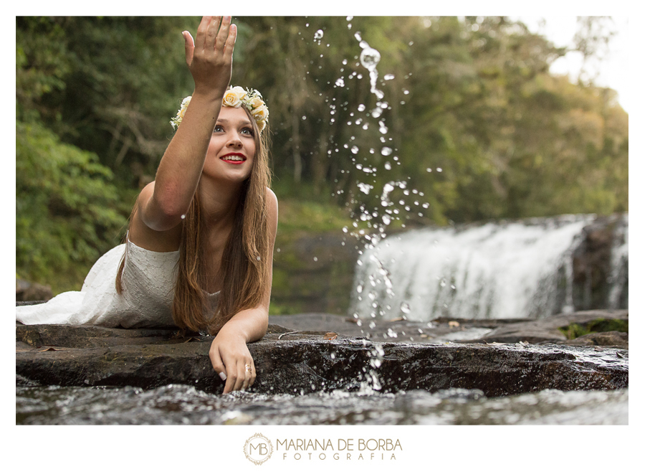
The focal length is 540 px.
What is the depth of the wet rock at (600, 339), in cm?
304.9
